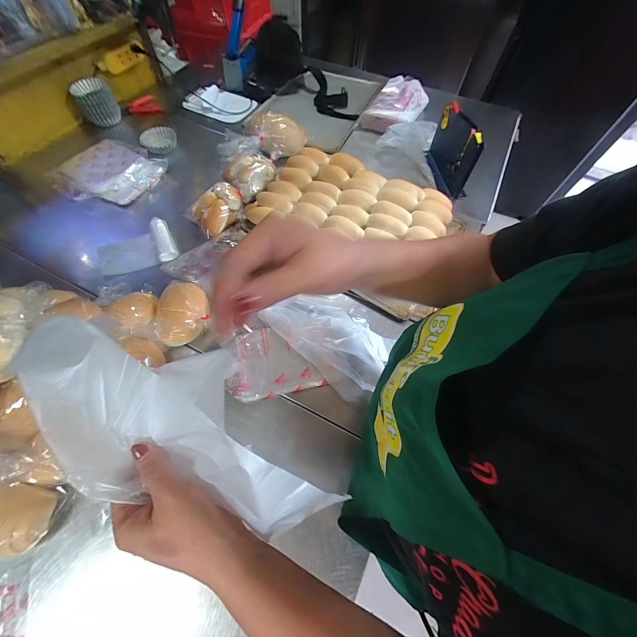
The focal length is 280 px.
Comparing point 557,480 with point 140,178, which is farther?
point 140,178

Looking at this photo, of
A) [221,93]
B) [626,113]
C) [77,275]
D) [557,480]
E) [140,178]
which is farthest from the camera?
[626,113]

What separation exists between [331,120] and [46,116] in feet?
2.70

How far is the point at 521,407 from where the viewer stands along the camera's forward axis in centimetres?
17.2

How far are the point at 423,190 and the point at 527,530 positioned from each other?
0.66 metres

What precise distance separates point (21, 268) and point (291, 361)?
0.64 meters

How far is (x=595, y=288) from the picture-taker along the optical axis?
0.17 m

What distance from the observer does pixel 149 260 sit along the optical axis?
63.1 centimetres

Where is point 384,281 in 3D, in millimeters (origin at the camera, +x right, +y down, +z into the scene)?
(62, -34, 262)

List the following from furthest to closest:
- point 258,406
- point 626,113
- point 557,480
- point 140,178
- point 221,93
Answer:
point 626,113 > point 221,93 > point 140,178 > point 258,406 > point 557,480

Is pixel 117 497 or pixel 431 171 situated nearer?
pixel 117 497

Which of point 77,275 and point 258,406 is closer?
point 258,406

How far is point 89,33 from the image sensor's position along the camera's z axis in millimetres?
730

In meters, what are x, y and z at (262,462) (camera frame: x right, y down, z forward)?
(-0.045, 0.116, 0.225)

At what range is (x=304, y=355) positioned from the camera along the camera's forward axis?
0.53m

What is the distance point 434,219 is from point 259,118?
1.743 ft

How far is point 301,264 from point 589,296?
18.2 cm

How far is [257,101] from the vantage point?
3.053ft

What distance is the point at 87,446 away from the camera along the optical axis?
0.23 metres

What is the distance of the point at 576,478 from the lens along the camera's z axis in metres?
0.14

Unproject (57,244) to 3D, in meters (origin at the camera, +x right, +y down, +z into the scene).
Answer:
(-0.599, -0.170, 0.644)

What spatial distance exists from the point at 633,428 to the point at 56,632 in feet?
2.15

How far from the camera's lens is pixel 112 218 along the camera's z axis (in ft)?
2.28
